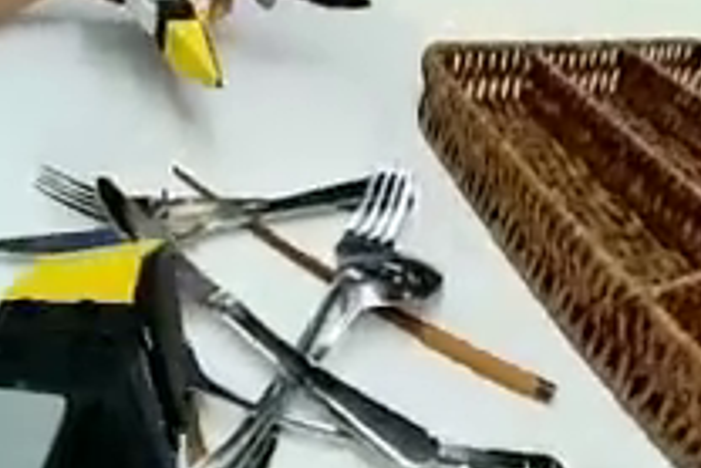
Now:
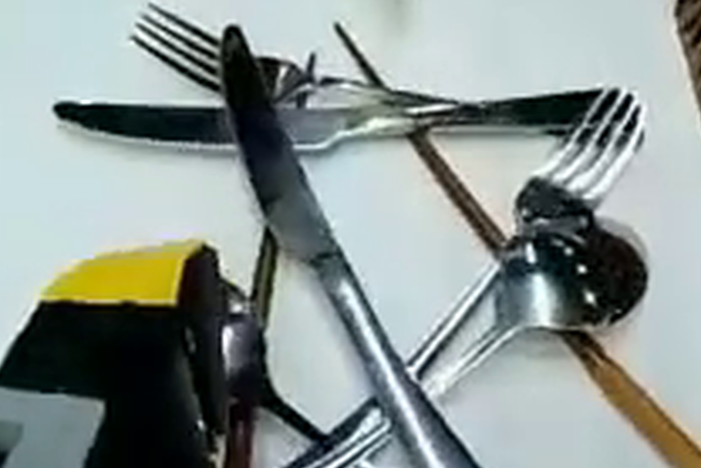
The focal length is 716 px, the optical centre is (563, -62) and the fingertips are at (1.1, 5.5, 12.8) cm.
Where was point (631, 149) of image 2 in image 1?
[406, 206]
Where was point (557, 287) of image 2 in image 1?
[380, 289]
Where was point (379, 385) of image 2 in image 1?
[279, 367]
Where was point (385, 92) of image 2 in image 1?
[221, 202]
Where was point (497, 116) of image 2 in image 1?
[306, 203]
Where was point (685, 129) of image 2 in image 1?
[443, 191]
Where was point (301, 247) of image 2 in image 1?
[193, 295]
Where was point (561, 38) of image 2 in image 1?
[336, 150]
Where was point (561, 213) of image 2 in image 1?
[370, 249]
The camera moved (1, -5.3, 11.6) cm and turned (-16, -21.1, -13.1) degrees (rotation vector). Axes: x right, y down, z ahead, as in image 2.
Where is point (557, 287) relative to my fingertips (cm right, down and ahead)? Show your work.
Match in image 1: (380, 289)
Lens distortion: significant, but it mostly cancels in the depth
Corrected for the turn = (380, 289) rotated by (16, 21.1, 13.1) degrees = (607, 42)
Disparity in y = 42 - 287 = -245 px
Pixels from centre = 42 - (-62) = 104 px
Depth = (focal length * move down - pixels from centre * move ahead) / disparity = (716 * (-5.3) - 104 * 11.6) / (-245) = (-3794.8 - 1206.4) / (-245) = -5001.2 / (-245) = 20.4 cm
Right of the camera ≈ -0.2 cm
Down from the camera ≈ 10.9 cm
From the fingertips = (right, down, depth) - fingertips = (-0.2, 10.9, 20.4) - (1.1, 5.5, 12.8) = (-1.3, 5.4, 7.6) cm
Would closing now pinch that exact spot? no
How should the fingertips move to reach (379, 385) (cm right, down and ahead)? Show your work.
Match in image 1: (279, 367)
Lens distortion: significant, but it mostly cancels in the depth
Corrected for the turn = (279, 367) rotated by (16, 21.1, 13.1) degrees = (517, 73)
Disparity in y = 73 - 385 = -312 px
Pixels from centre = 73 - (-62) = 135 px
Depth = (focal length * move down - pixels from centre * move ahead) / disparity = (716 * (-5.3) - 135 * 11.6) / (-312) = (-3794.8 - 1566) / (-312) = -5360.8 / (-312) = 17.2 cm
Right of the camera ≈ -5.3 cm
Down from the camera ≈ 13.0 cm
From the fingertips = (right, down, depth) - fingertips = (-5.3, 13.0, 17.2) - (1.1, 5.5, 12.8) = (-6.4, 7.5, 4.4) cm
Would closing now pinch that exact spot? no
